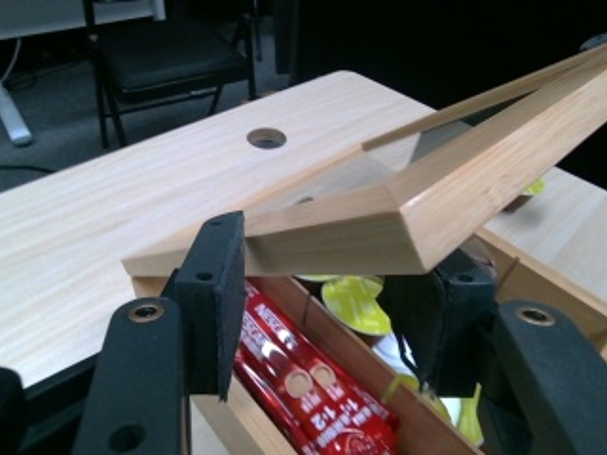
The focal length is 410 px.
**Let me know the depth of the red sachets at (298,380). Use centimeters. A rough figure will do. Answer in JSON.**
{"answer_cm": 23}

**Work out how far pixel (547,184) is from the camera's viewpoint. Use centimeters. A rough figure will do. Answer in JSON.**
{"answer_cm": 49}

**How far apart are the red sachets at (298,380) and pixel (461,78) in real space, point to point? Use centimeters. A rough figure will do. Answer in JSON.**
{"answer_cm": 106}

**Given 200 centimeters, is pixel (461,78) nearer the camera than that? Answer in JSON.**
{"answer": true}

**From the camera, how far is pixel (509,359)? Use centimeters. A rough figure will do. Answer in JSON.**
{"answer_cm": 6}

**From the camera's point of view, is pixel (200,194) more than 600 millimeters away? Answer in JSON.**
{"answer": false}

